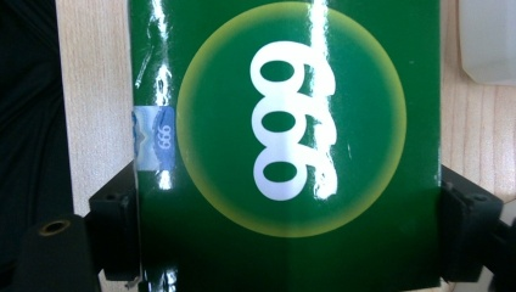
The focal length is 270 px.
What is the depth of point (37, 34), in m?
0.23
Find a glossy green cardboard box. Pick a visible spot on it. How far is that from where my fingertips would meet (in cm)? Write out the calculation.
Where the fingertips would meet: pixel (278, 161), depth ≈ 11.2 cm
Glossy green cardboard box: pixel (285, 88), depth ≈ 5.6 cm
Forward = object depth - fingertip depth = 5.6 - 11.2 = -5.6 cm
Right of the fingertips ≈ -0.3 cm
Down from the fingertips ≈ -1.9 cm
Total distance = √(forward² + right² + down²) = √((-5.6)² + (-0.3)² + (-1.9)²) = 5.9 cm
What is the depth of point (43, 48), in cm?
23.6
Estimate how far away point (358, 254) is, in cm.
6.0
